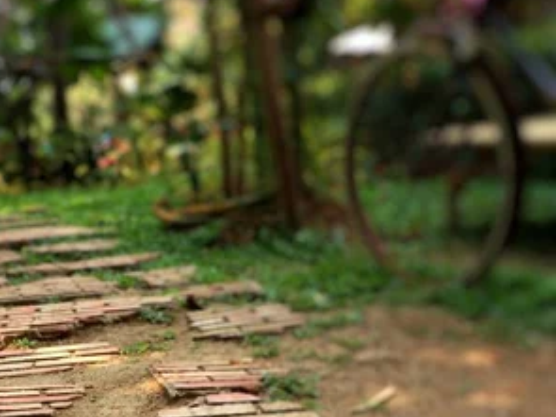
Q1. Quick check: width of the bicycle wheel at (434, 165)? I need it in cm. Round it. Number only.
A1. 69

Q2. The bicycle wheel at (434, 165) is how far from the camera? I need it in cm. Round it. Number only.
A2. 460

